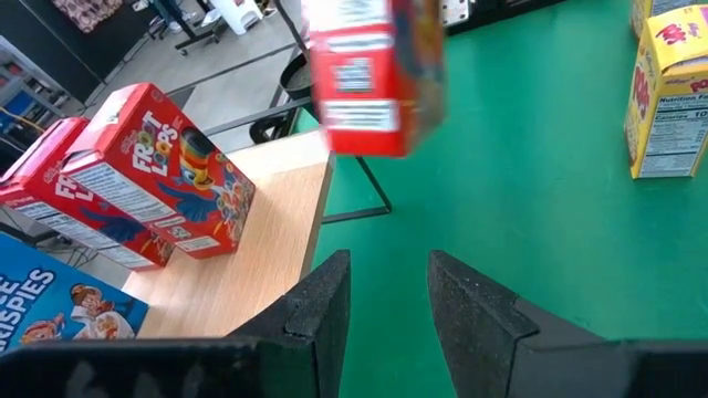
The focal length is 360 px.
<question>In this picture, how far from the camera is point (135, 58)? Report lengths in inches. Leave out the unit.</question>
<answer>194.8</answer>
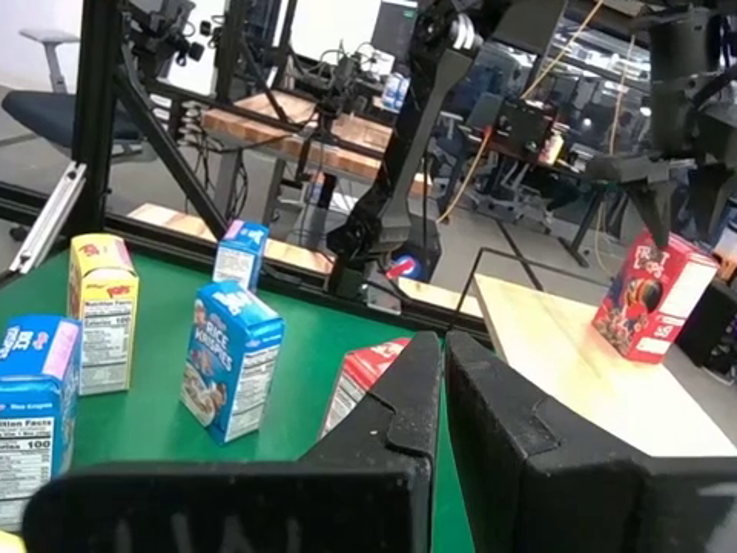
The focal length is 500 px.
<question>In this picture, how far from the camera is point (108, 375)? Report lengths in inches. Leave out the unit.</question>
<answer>17.8</answer>
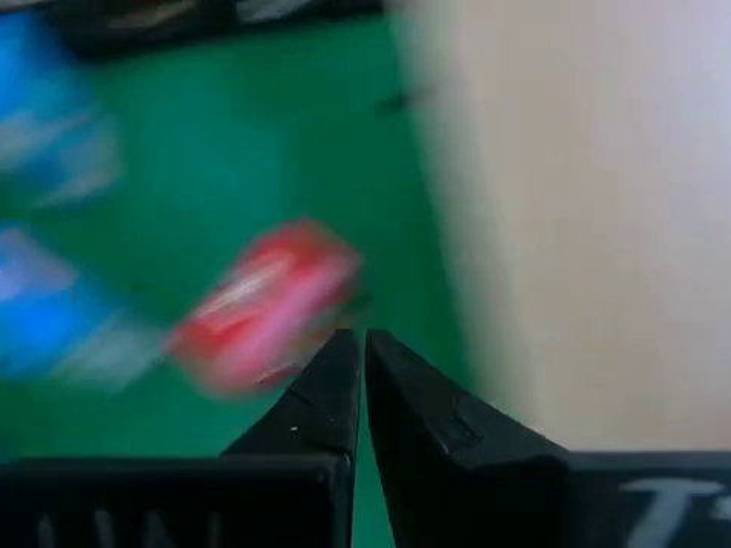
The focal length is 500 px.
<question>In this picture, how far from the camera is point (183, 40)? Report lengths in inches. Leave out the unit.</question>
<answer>16.4</answer>
